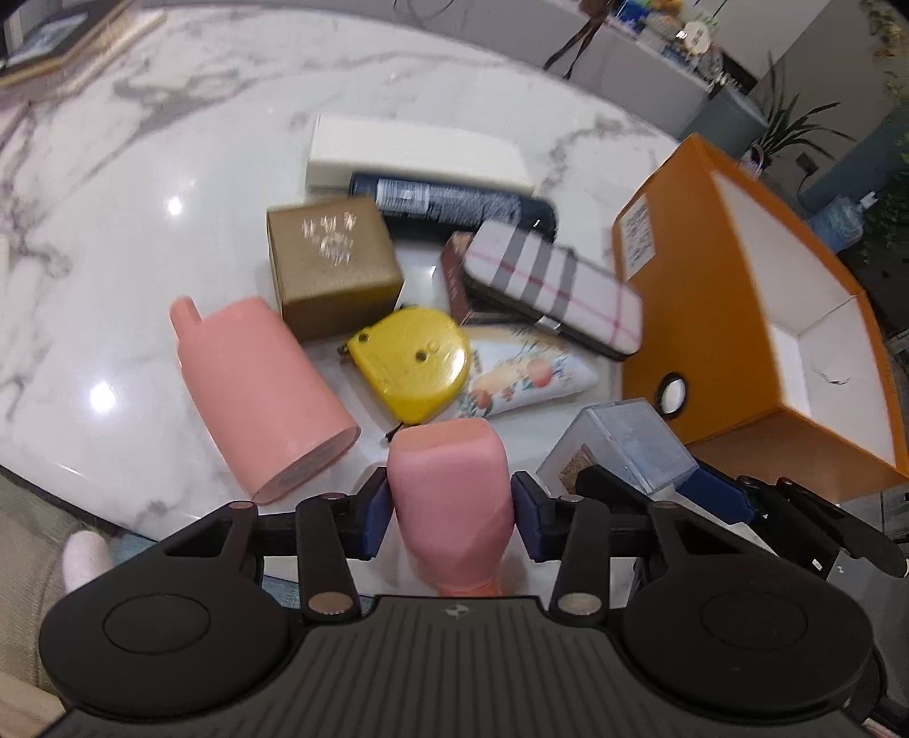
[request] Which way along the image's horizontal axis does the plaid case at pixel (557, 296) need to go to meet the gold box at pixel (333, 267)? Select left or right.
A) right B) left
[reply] B
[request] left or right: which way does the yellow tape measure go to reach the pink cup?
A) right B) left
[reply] B
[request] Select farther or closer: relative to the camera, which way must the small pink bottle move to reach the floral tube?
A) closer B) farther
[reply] B
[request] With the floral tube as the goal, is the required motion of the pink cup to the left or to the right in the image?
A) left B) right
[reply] B
